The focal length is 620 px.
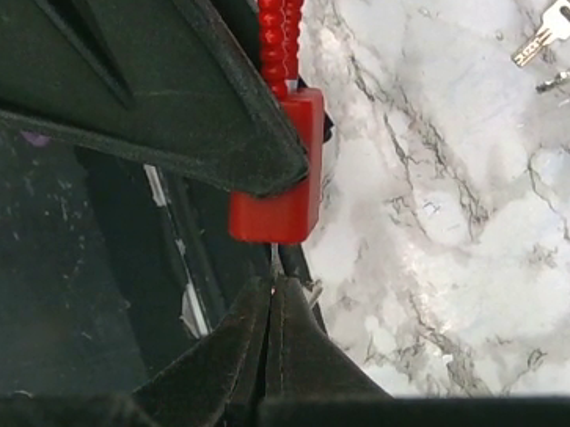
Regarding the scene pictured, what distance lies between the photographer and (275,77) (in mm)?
126

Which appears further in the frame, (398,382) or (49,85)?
(398,382)

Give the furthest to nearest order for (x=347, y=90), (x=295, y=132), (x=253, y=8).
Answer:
(x=347, y=90), (x=253, y=8), (x=295, y=132)

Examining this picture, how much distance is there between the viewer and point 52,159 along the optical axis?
1.529ft

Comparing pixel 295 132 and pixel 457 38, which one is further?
pixel 457 38

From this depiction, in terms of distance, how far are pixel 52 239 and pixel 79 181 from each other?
0.181ft

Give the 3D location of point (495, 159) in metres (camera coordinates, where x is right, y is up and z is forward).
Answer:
(0.120, 0.031, 0.348)

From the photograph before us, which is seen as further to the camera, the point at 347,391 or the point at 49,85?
the point at 49,85

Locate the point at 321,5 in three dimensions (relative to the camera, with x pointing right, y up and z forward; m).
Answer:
(0.022, 0.126, 0.371)

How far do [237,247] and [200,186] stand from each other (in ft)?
0.161

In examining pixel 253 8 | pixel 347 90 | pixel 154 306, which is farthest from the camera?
pixel 154 306

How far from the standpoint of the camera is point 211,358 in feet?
0.306

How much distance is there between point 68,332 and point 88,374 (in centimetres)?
3.7

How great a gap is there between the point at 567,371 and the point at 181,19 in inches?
12.85

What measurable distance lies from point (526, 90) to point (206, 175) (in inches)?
10.48

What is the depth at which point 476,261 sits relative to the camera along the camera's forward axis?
362 millimetres

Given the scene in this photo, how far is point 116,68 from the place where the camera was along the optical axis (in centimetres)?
12.0

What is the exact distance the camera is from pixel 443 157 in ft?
1.178

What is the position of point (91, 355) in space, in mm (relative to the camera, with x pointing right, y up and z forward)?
(-150, -111, 484)

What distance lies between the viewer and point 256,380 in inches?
3.34

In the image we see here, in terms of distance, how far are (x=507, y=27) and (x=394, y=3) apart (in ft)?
0.214

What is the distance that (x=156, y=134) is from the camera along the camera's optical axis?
0.123 metres

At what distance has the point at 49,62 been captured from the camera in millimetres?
122
